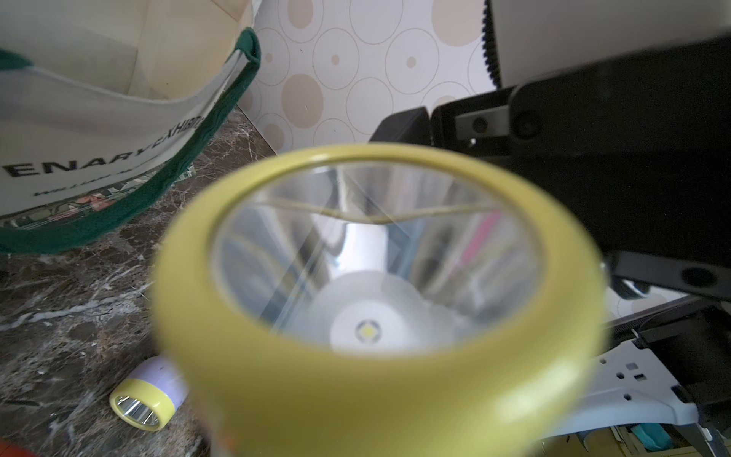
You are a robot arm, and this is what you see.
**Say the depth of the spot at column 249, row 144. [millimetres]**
It's 507 mm away.

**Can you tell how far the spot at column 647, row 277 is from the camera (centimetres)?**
The depth is 7.2 cm.

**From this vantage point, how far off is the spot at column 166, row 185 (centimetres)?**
Around 20.9 cm.

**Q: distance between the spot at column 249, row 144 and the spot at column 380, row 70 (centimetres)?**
I get 29.9 cm.

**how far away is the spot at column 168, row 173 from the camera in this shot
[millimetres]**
Maybe 209 mm.

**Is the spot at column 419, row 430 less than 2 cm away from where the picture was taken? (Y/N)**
N

